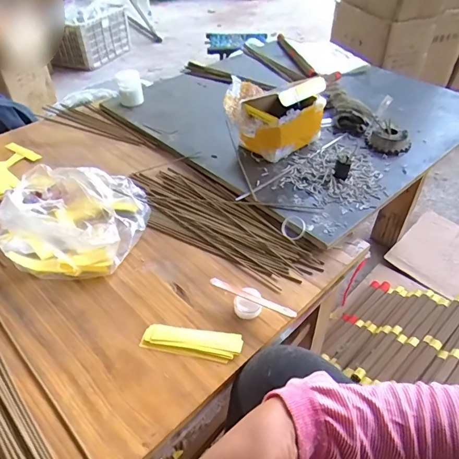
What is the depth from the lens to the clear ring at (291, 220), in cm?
62.3
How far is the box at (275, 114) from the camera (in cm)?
78.7
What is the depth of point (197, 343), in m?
0.485
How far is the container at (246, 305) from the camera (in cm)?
52.3
